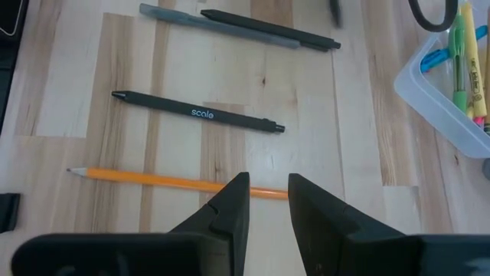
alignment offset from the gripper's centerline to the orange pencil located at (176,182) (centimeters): 6 to the left and 4 down
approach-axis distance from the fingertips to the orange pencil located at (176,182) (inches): 3
